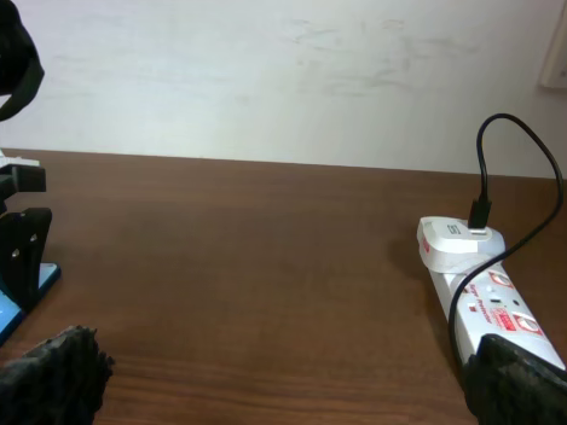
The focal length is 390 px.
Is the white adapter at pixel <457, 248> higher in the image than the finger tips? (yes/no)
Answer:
yes
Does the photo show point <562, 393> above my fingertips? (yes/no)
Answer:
no
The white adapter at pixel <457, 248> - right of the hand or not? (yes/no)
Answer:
yes
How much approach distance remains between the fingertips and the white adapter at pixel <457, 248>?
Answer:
22.7 centimeters
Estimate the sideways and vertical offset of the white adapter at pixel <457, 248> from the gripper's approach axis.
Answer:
14.7 centimeters to the right; 10.5 centimeters down
